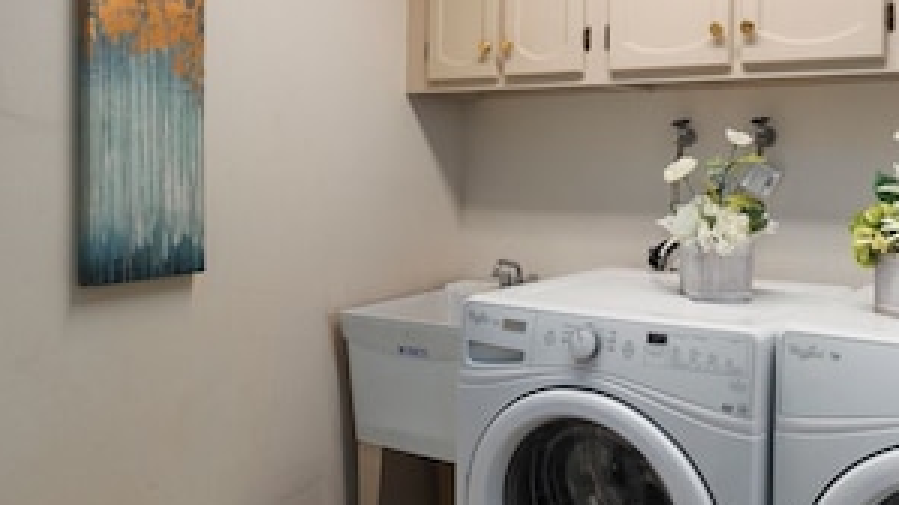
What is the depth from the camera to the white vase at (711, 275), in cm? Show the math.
Edges: (677, 271), (753, 271)
Physical span parallel to the image plane ~ 16.7 cm
Apparent span = 753 - 677 = 76 px
Focal length ~ 970 px
Distance = focal length * physical span / apparent span = 970 * 16.7 / 76 = 213.1 cm
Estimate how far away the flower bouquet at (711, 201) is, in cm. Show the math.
Edges: (726, 128), (712, 301)
Physical span parallel to the image plane ~ 38.0 cm
Apparent span = sqrt((726 - 712)**2 + (301 - 128)**2) = 174 px
Distance = focal length * physical span / apparent span = 970 * 38.0 / 174 = 211.8 cm
